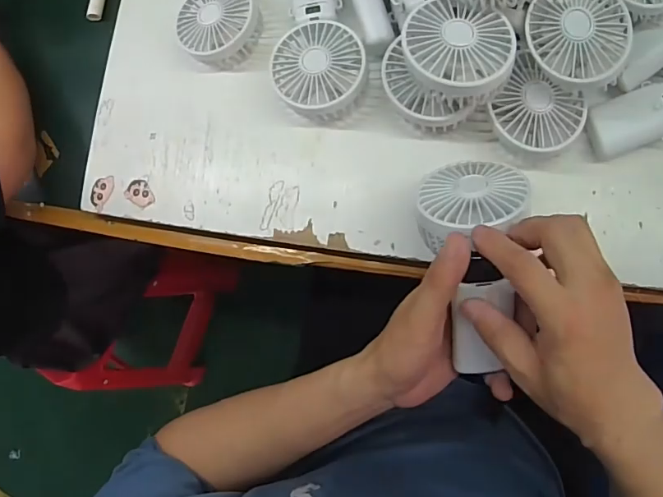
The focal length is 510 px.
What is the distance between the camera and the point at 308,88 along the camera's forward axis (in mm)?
421

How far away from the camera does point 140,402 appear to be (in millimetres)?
1320

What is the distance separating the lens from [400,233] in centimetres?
43.4

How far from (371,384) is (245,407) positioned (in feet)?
0.367

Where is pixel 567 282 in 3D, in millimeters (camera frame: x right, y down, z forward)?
(136, 22, 266)

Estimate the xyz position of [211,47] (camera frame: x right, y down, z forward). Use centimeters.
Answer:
(-10.8, -19.2, 44.8)

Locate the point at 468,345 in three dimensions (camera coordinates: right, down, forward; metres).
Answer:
(0.095, 0.065, 0.333)

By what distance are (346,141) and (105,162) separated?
26.8 centimetres

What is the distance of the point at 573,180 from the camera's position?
0.402 metres

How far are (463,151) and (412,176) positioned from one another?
5.1 centimetres

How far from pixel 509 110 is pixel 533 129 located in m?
0.024

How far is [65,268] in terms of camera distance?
70.4cm

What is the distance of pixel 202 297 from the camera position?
1.157 meters

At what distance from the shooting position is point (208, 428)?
39.0cm

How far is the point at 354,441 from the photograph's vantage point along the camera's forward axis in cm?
44.5

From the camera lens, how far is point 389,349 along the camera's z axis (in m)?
0.322
